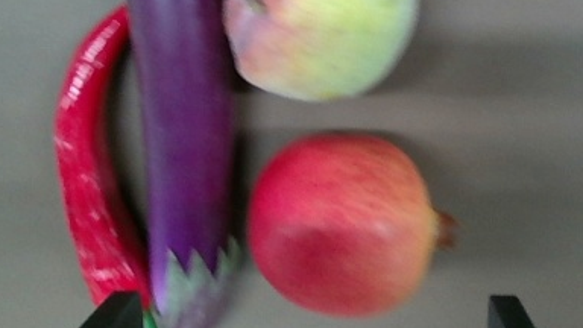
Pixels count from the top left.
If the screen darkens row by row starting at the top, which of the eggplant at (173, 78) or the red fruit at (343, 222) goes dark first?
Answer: the eggplant
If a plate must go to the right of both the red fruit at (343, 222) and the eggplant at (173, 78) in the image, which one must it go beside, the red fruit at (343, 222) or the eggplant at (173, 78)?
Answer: the red fruit
